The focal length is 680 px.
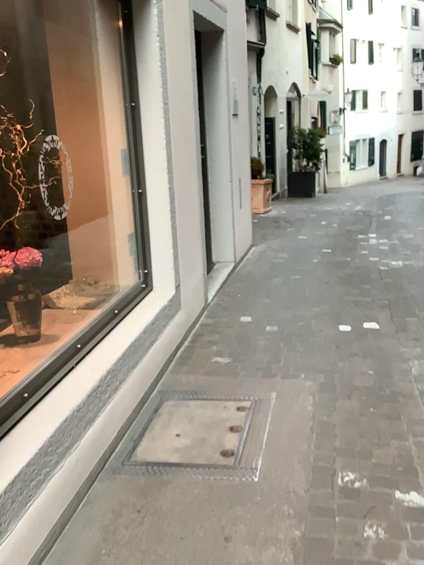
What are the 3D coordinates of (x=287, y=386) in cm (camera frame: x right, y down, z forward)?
(40, 56, 364)

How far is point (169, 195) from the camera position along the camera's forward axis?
4.04 m

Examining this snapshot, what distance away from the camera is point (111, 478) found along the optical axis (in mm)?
2765

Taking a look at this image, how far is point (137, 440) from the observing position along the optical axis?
3.10m

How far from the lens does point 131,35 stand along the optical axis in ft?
12.5

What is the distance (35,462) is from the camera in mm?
2262

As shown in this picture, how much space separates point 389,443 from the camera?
2.97 m

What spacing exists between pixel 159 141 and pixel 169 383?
1.38 metres

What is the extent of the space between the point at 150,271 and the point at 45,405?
1.64 m

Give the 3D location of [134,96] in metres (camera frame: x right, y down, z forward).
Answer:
(-0.43, -1.04, 3.86)

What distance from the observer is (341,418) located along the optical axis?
3.23 m

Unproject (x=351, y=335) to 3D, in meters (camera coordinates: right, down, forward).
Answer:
(0.91, 0.35, 4.45)

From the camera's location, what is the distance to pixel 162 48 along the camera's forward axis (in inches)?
152

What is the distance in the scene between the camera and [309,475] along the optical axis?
2724mm
